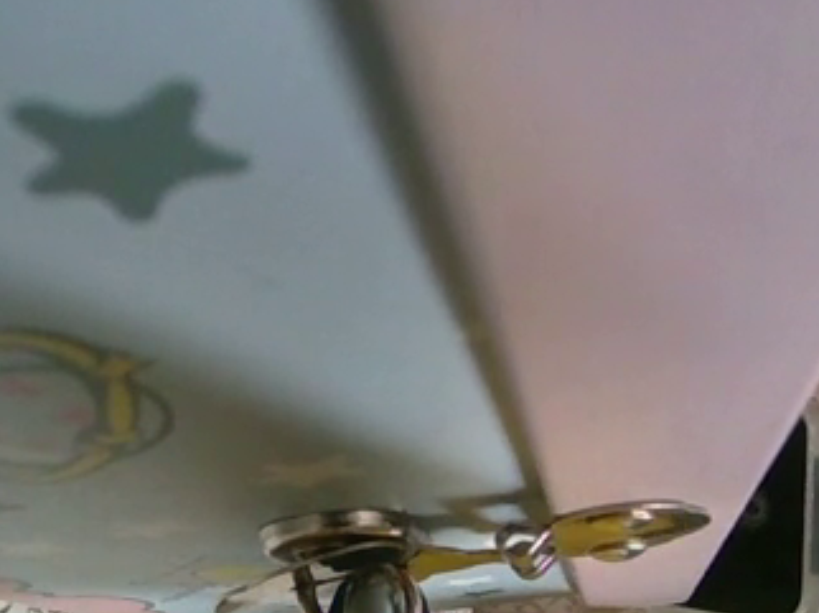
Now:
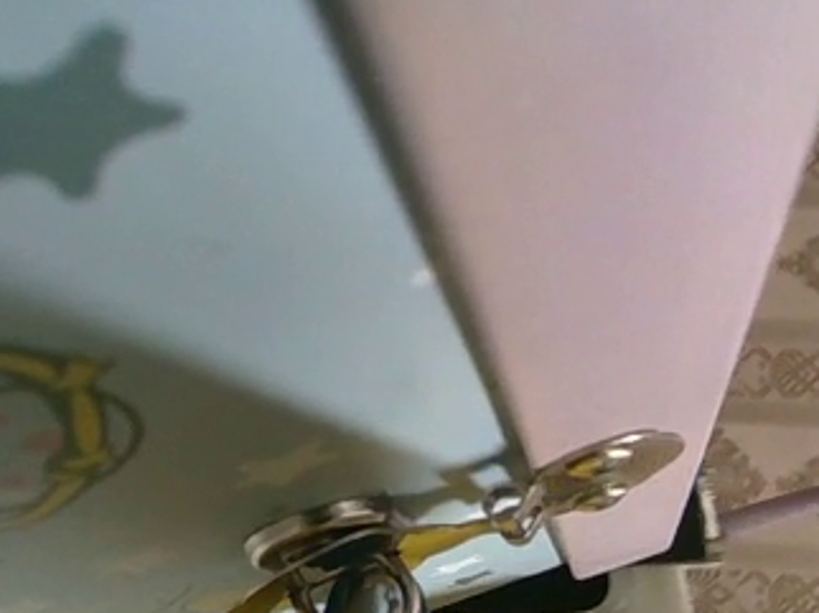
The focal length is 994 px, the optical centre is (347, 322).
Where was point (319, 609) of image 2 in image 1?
on the gripper
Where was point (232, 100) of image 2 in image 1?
moved
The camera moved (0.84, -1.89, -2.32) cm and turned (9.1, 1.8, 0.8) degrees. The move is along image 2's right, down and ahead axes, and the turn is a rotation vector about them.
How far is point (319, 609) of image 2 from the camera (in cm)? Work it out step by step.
In image 1: it moves with the camera, so can't triangulate
Depth by eye: about 7.8 cm
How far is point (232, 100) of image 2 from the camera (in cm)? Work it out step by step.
In image 1: it moved, so can't triangulate
Depth by eye: about 3.8 cm
